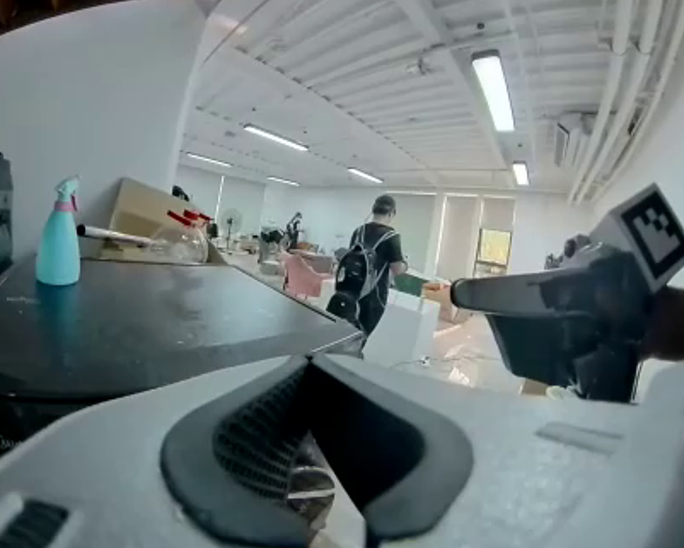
[request] For my depth test, please say which of the spot at (515, 87) and the spot at (104, 69) is the farther object.
[reply] the spot at (515, 87)
[request] Estimate the camera's range to the spot at (193, 233). Roughly is fine. Write numbers in words.
[reply] three feet
[request] depth from camera for the spot at (379, 323)
Roughly is fine. Write numbers in words.
[reply] ten feet
[request] what depth is the spot at (478, 74) at
Roughly is fine. Write numbers in words.
[reply] five feet
